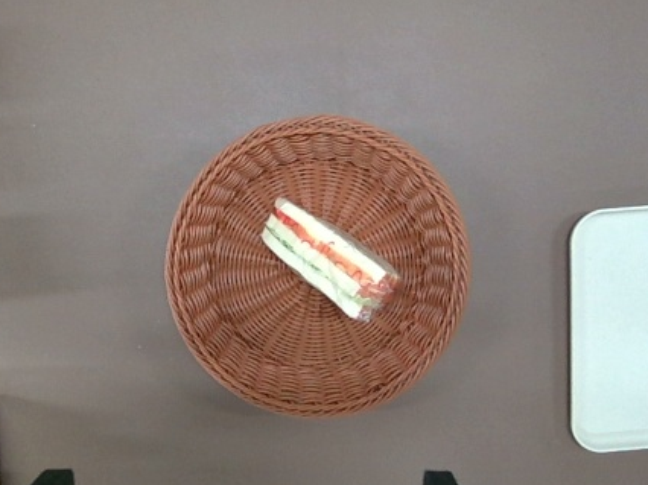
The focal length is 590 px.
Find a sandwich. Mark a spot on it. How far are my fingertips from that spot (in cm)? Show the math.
Where the fingertips would meet: pixel (253, 479), depth ≈ 16.3 cm
Sandwich: pixel (329, 259), depth ≈ 52.7 cm
Ahead = object depth − fingertip depth = 52.7 − 16.3 = 36.4 cm
Right of the fingertips ≈ 4.0 cm
Down from the fingertips ≈ -8.1 cm
Total distance = √(ahead² + right² + down²) = √(36.4² + 4.0² + (-8.1)²) = 37.5 cm
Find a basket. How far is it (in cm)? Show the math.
Location: (218, 300)
Edge pixels: (210, 374), (424, 160)
Size in pixels = √((424 − 210)² + (374 − 160)²) = 303 px
Actual size ≈ 29.4 cm
Distance from the camera = focal length × actual size ÷ size in pixels = 590 × 29.4 ÷ 303 = 57.2 cm
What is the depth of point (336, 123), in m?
0.548
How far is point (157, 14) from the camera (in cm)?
59.1
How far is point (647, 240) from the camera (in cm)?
61.6
